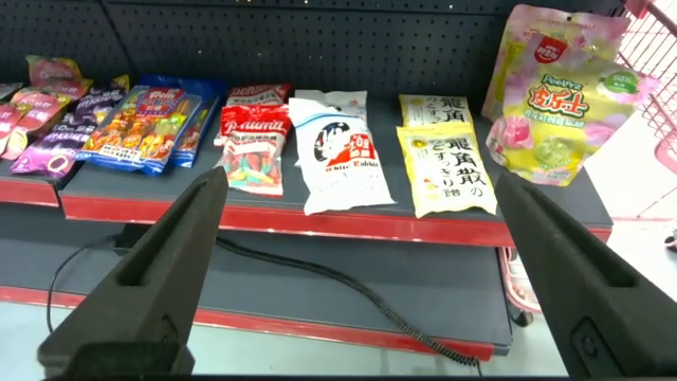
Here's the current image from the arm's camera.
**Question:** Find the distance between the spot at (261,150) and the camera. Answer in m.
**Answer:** The camera is 0.565 metres from the spot at (261,150).

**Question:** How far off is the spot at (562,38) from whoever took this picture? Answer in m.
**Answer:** 0.539 metres.

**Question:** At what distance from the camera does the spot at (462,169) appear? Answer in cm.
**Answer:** 54.8 centimetres from the camera.

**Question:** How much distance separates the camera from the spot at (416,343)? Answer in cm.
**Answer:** It's 81.0 centimetres away.

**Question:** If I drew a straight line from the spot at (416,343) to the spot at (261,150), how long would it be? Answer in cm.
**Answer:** Best guess: 56.6 centimetres.

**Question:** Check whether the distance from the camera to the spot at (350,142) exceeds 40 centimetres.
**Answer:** Yes

